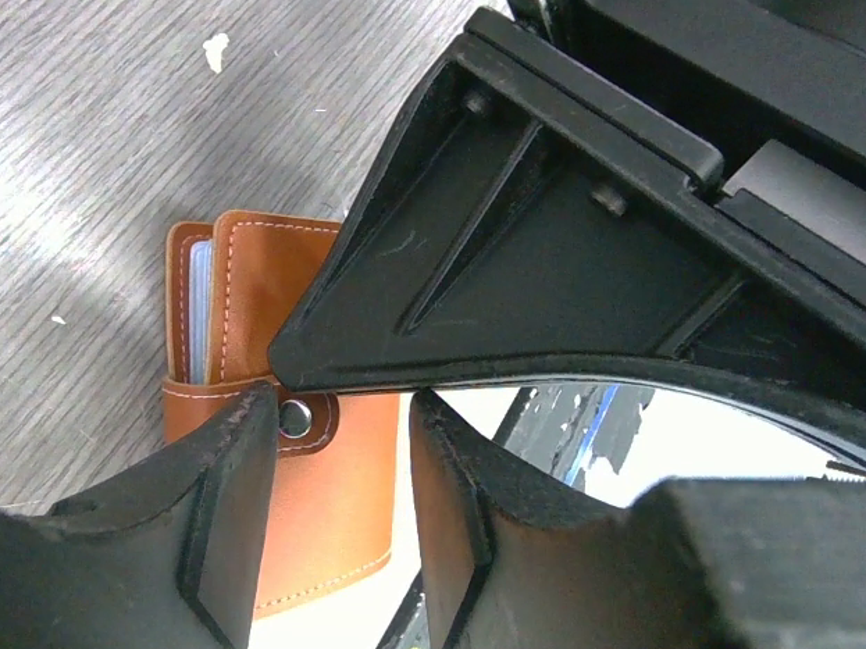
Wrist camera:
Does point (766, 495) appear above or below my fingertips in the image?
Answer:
below
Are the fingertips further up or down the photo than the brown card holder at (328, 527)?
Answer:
up
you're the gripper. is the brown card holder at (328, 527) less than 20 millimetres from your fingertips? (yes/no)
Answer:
no
